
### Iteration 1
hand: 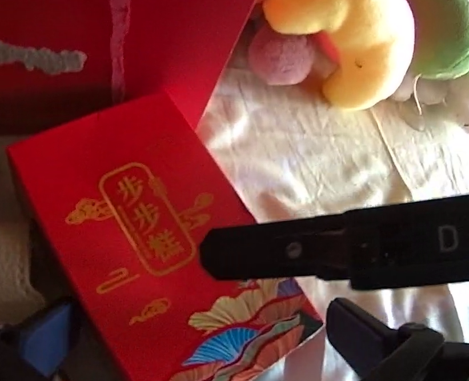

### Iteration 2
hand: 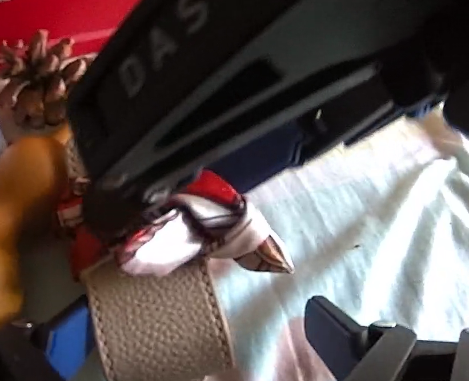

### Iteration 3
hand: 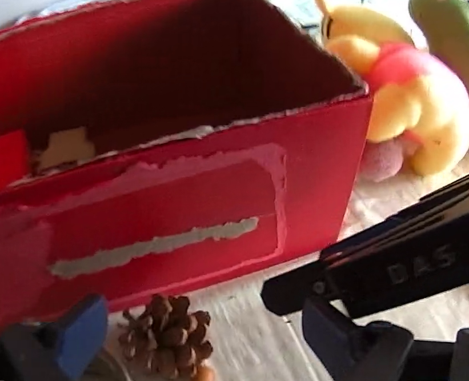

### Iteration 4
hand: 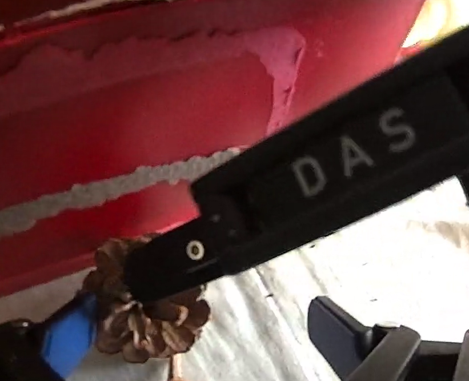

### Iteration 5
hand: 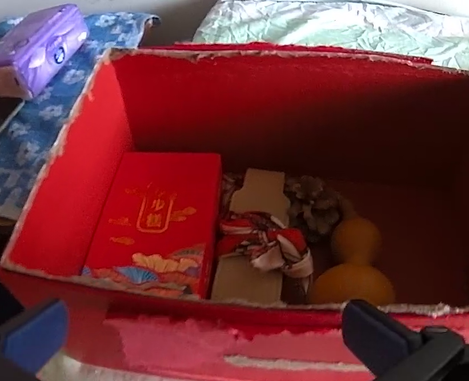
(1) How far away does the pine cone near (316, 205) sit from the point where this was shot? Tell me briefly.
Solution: Approximately 31.1 cm.
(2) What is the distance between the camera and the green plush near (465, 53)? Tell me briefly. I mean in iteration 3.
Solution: Depth: 31.4 cm.
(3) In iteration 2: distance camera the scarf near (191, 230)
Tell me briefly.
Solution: Depth: 13.4 cm.
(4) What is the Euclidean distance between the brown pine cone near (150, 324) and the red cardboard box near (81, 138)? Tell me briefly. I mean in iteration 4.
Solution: They're about 6.5 cm apart.
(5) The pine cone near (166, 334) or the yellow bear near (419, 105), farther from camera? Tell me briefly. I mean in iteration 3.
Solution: The yellow bear lies farther out.
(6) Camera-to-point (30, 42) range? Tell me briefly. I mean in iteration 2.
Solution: That's 20.0 cm.
